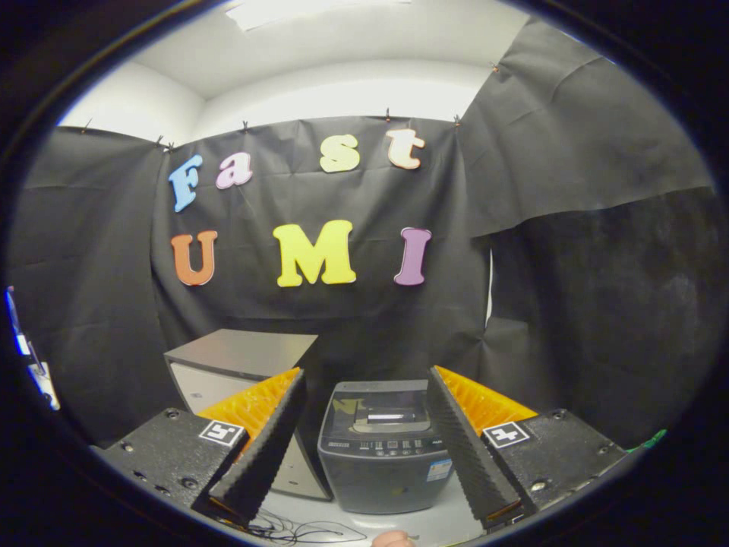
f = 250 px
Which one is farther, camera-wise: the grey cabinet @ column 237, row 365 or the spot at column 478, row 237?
the spot at column 478, row 237
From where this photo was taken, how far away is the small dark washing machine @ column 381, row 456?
16.9 inches
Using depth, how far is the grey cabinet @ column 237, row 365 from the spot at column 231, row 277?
28.1 inches
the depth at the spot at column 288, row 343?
26.8 inches
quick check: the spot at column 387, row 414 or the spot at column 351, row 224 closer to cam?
the spot at column 387, row 414
